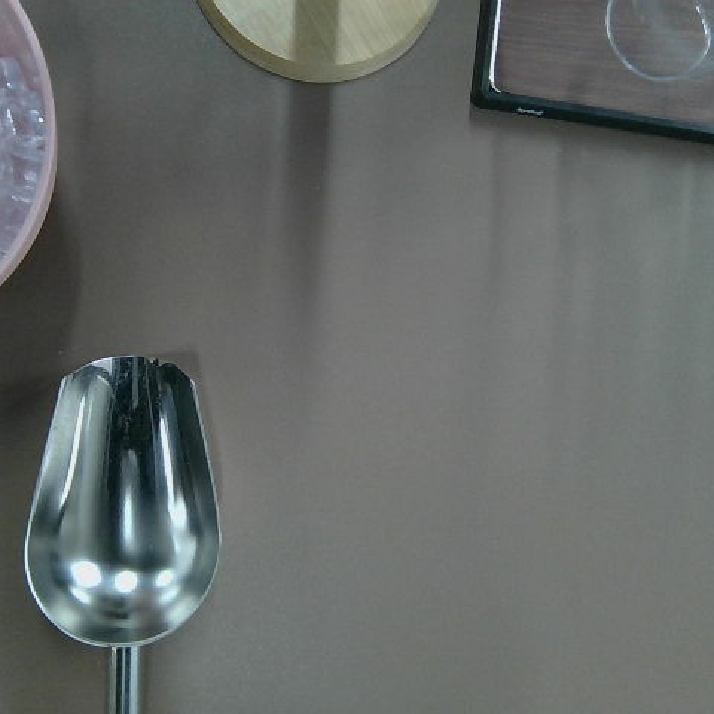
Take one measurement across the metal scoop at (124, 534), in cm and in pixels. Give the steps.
Physical span ~ 14.7 cm
Opposite edges: (103, 646), (158, 360)
Span in the image = sqrt((158 - 103)**2 + (646 - 360)**2) = 291 px
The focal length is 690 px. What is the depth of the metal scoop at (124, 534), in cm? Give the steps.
Distance from the camera = focal length * physical span / span in the image = 690 * 14.7 / 291 = 34.9 cm
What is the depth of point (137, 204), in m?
0.385
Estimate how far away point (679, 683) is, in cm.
42.2
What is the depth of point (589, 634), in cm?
41.6
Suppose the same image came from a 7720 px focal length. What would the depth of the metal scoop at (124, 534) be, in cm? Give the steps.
Distance from the camera = focal length * physical span / span in the image = 7720 * 14.7 / 291 = 390.0 cm
